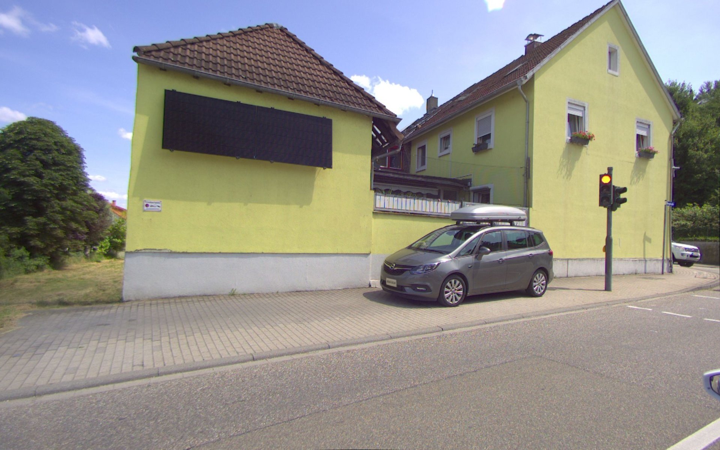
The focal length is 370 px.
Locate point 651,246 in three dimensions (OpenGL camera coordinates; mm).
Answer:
(11606, -707, -14823)

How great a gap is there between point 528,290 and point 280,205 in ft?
20.2

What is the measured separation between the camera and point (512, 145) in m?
12.6

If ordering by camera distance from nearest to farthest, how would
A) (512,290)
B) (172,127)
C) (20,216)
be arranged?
(172,127) → (512,290) → (20,216)

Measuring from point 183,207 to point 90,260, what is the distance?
4030 centimetres

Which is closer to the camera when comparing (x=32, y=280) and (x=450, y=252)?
(x=450, y=252)

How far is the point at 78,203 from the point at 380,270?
33.7 m

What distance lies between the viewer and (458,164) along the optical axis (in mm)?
15437

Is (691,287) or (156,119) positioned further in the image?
(691,287)

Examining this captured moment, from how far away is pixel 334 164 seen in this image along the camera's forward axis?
28.7 feet

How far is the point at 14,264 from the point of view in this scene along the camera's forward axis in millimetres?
26774

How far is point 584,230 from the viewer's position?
13017 mm

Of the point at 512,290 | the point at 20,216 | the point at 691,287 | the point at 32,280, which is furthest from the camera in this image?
the point at 20,216

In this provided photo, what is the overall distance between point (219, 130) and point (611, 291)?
33.3ft

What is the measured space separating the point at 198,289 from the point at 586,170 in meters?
12.9

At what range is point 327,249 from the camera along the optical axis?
8697 mm

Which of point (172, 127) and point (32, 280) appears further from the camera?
point (32, 280)

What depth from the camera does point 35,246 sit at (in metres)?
31.0

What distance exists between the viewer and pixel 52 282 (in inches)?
890

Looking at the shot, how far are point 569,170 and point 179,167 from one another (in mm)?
11943

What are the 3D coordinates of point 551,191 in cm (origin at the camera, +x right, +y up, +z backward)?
(628, 116, -1226)

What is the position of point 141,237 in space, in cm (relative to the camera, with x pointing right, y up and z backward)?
(-419, -19, -701)

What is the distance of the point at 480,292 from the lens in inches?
336
